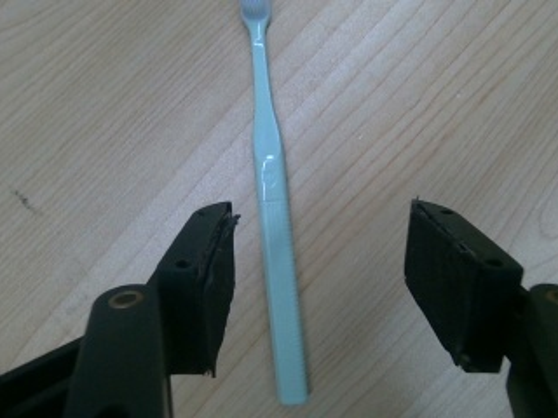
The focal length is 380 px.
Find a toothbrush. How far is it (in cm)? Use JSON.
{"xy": [274, 218], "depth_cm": 15.3}
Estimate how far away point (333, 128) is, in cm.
15.7
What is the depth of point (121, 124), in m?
0.16
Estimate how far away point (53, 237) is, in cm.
16.2
